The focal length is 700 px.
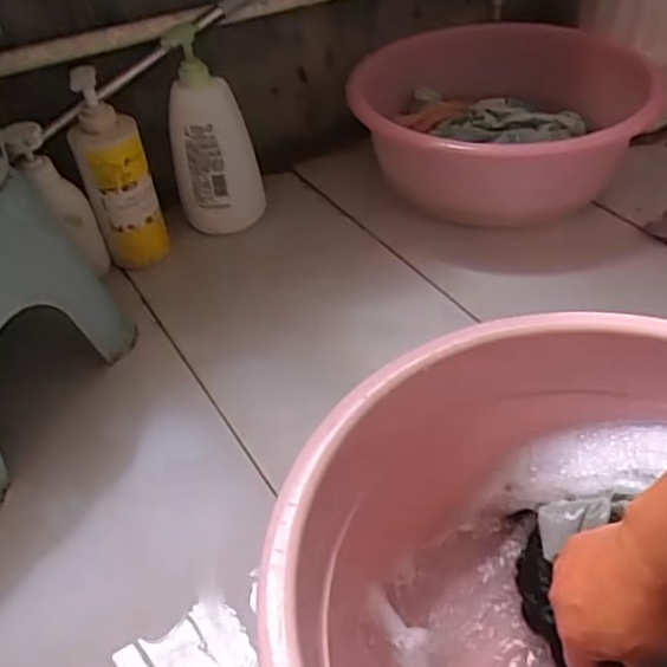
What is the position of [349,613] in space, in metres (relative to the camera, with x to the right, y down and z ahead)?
(0.011, 0.198, 0.498)

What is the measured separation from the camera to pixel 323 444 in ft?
1.525

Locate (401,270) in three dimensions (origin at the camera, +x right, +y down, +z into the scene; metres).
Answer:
(0.083, -0.077, 0.858)

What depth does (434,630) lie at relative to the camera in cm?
51.9

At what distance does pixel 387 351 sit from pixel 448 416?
0.814 ft

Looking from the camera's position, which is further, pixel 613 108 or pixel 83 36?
pixel 613 108

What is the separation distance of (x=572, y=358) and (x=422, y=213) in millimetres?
421

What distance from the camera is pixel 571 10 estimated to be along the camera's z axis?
3.624 ft

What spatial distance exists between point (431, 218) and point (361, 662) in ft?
1.883

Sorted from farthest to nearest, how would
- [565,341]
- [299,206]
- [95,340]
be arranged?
1. [299,206]
2. [95,340]
3. [565,341]

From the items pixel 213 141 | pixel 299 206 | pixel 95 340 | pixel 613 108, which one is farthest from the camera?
pixel 613 108

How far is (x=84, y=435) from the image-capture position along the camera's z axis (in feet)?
2.297

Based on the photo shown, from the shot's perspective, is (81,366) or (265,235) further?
(265,235)

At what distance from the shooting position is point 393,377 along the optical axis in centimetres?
50.3

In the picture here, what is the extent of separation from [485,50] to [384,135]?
320mm

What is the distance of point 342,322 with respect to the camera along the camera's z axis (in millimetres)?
801

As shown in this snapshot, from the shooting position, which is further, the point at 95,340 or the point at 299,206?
the point at 299,206

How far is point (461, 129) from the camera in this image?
917 millimetres

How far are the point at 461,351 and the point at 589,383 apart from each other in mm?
109

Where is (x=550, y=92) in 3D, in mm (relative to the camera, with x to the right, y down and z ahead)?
(328, -364, 1066)

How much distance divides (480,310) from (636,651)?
46.6 cm

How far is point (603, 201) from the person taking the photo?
0.922 m

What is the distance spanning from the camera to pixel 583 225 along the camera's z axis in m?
0.889
